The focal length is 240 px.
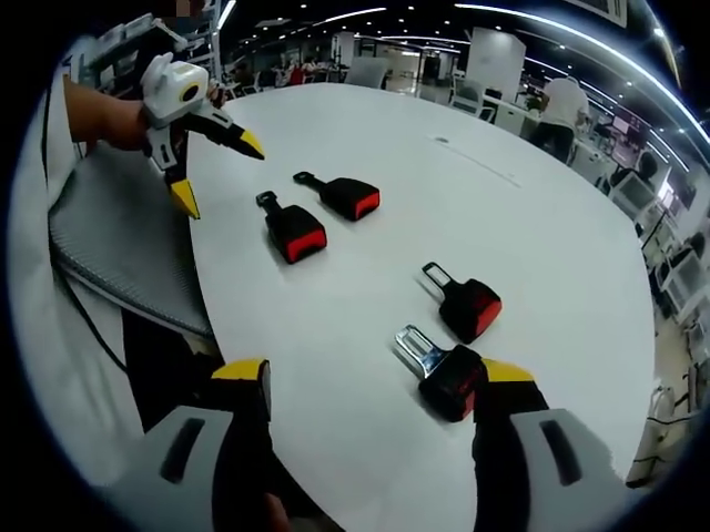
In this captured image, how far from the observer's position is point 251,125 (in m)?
0.60

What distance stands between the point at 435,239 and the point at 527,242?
183mm

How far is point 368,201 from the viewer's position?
0.31 metres

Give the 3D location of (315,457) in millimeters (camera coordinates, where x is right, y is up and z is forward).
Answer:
(-34, -145, 129)

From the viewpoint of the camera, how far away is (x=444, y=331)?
8.33 inches

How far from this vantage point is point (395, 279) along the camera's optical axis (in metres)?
0.25

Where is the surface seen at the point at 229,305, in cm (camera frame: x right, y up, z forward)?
(-13.6, -4.3, 21.3)

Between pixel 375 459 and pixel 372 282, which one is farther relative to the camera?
pixel 372 282

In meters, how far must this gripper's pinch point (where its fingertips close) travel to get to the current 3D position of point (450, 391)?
0.08

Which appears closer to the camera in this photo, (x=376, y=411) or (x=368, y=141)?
(x=376, y=411)

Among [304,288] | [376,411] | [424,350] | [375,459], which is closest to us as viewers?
[375,459]

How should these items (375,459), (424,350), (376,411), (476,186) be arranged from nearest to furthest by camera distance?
(375,459)
(376,411)
(424,350)
(476,186)

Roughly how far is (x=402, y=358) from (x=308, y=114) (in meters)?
0.77

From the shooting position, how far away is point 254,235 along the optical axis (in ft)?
0.93

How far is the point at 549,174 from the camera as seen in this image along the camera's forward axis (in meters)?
0.60

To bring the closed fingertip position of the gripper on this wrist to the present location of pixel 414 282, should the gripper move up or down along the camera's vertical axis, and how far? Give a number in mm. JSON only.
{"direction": "up", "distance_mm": 42}

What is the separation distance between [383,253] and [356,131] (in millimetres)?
428

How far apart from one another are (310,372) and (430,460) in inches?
4.95

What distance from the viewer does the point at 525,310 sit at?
231mm

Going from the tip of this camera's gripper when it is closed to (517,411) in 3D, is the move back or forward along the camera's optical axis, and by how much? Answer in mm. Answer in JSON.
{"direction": "back", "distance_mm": 74}

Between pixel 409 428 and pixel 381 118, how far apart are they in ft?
2.55

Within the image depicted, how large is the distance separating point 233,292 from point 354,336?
136mm

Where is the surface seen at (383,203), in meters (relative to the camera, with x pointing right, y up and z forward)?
(0.035, 0.093, 0.352)

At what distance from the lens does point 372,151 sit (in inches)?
18.41

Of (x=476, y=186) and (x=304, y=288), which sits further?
(x=476, y=186)

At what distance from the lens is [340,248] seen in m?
0.28

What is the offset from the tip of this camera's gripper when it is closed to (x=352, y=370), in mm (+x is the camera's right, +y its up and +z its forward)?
(-11, -28, 57)
